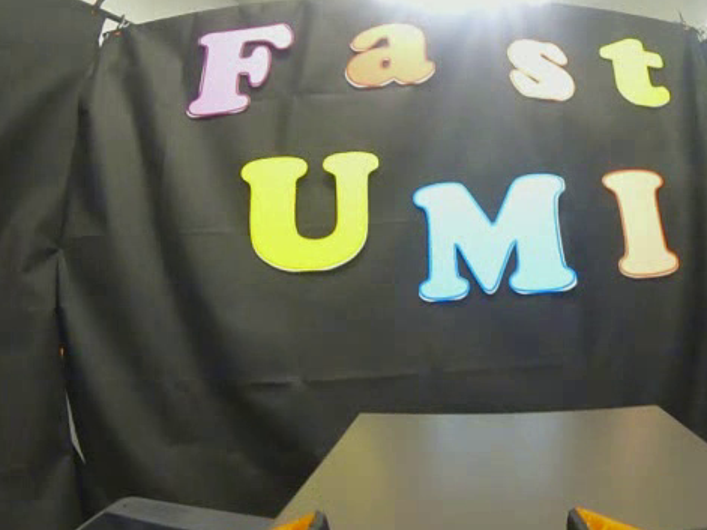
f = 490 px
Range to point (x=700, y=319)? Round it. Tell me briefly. Close to 92 cm.
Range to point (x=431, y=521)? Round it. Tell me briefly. Close to 29 cm.
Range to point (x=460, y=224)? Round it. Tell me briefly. Close to 109 cm.
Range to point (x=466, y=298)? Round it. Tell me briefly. Close to 107 cm.
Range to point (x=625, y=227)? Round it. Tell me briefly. Close to 100 cm.
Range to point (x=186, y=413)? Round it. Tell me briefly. Close to 106 cm.
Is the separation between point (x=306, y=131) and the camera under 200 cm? yes
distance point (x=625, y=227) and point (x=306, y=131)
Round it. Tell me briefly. About 81 cm, straight-line.
